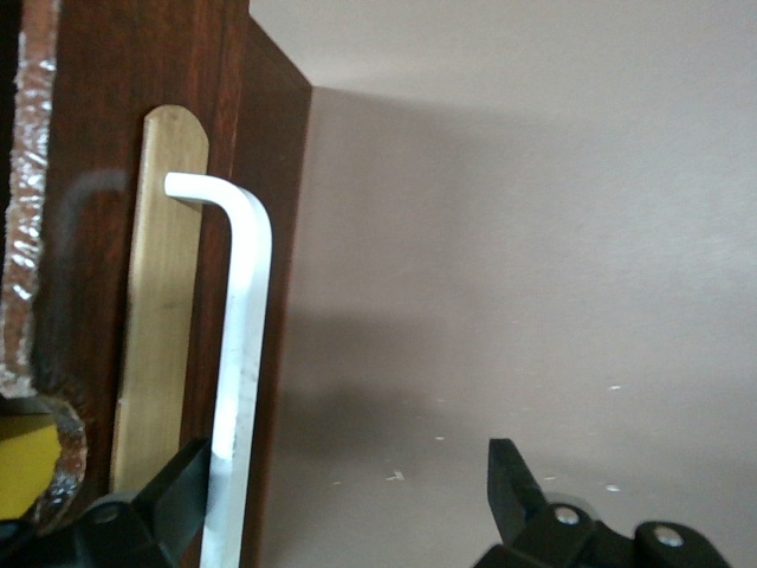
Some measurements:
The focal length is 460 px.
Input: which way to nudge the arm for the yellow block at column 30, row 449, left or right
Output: That's left.
